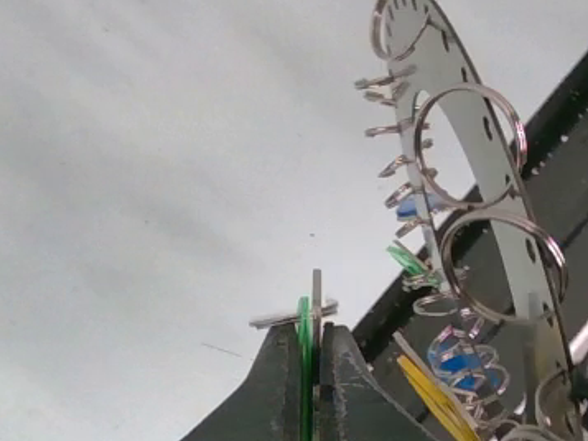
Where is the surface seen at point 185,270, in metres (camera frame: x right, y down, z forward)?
(-0.065, 0.031, 0.431)

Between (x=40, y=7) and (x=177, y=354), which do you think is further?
(x=177, y=354)

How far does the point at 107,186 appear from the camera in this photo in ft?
1.347

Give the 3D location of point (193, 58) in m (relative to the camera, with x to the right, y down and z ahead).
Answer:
(-0.057, -0.093, 0.415)

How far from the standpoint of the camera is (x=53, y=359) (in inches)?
16.31

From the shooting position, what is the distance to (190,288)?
433mm

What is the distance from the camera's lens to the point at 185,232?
0.428 meters

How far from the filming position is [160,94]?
0.413 meters

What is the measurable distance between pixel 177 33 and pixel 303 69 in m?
0.078

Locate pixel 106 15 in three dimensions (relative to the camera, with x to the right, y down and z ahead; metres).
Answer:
(-0.103, -0.113, 0.398)

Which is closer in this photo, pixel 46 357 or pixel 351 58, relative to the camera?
pixel 46 357

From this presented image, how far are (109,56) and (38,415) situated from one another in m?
0.211

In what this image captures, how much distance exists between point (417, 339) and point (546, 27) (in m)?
0.232

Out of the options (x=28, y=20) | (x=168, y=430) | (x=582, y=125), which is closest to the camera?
(x=28, y=20)

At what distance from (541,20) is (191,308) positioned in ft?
0.995

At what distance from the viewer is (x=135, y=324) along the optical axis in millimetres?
426

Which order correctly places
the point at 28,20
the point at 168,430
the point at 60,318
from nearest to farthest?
the point at 28,20 → the point at 60,318 → the point at 168,430

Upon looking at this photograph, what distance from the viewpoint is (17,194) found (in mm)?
397

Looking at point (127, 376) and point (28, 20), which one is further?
point (127, 376)

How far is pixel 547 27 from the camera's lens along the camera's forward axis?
1.588ft

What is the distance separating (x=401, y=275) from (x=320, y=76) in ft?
0.468

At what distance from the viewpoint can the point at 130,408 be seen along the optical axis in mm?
432

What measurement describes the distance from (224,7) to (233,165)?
0.091 m
